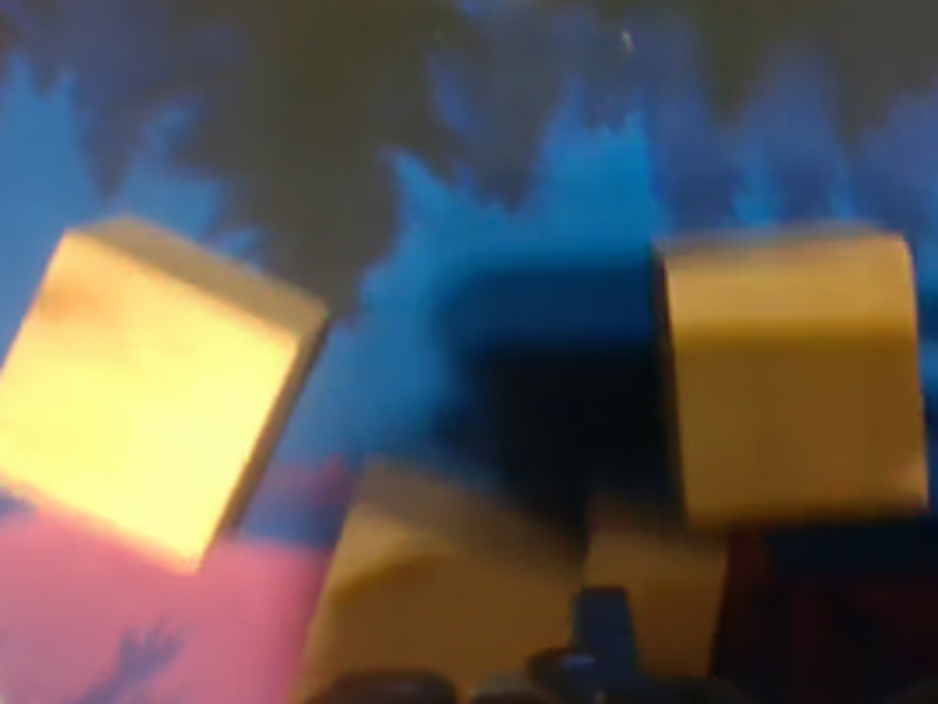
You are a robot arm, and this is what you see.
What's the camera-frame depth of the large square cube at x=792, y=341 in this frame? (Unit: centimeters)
Around 31.3 cm

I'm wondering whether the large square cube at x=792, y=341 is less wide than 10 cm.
Yes

